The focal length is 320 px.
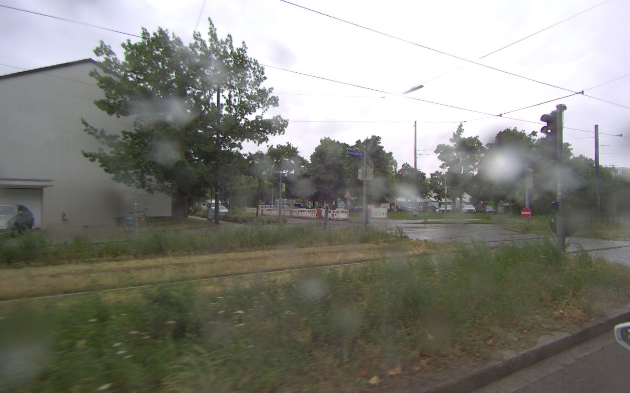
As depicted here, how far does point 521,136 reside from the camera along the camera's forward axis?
121ft

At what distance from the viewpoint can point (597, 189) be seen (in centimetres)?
4187

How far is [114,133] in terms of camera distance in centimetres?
2161

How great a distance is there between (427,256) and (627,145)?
40.5ft

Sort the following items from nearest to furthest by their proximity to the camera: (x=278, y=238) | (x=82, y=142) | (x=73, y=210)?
(x=278, y=238)
(x=73, y=210)
(x=82, y=142)

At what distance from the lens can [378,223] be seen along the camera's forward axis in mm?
14120

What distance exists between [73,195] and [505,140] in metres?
40.1

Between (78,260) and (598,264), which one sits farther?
(78,260)

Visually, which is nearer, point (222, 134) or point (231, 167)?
point (231, 167)

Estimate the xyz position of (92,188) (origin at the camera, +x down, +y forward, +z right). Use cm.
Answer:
(-62, 1966, -1371)

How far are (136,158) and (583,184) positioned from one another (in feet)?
168

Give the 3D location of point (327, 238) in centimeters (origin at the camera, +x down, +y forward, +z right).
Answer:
(145, 1239, 39)

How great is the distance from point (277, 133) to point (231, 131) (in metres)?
3.60

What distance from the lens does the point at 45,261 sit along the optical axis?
7.94m

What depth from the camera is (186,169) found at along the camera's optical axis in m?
18.0

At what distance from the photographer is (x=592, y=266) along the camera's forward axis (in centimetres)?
579

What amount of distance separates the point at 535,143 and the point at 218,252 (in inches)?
1693

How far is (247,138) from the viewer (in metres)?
24.7

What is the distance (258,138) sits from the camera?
23532 millimetres

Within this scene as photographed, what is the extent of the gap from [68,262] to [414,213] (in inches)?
1237

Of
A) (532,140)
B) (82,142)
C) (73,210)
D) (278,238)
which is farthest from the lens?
(532,140)

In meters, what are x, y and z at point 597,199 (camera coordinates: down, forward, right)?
(0.04, 41.98, 36.38)
